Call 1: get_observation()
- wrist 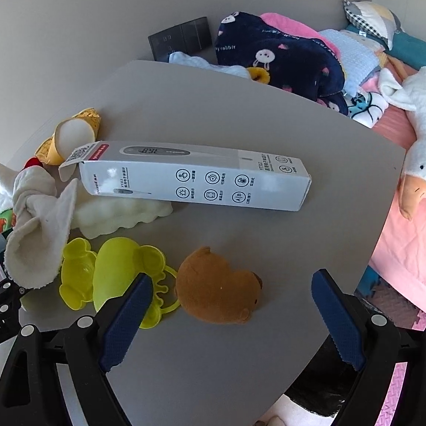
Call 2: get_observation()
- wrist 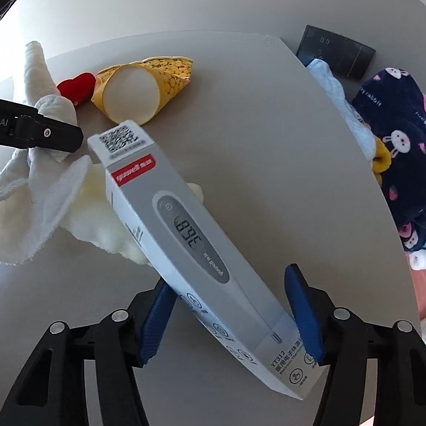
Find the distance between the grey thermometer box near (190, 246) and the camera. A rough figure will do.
roughly 0.09 m

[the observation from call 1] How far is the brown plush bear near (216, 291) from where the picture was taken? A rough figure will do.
roughly 0.11 m

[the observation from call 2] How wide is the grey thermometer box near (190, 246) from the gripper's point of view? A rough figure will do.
roughly 0.03 m

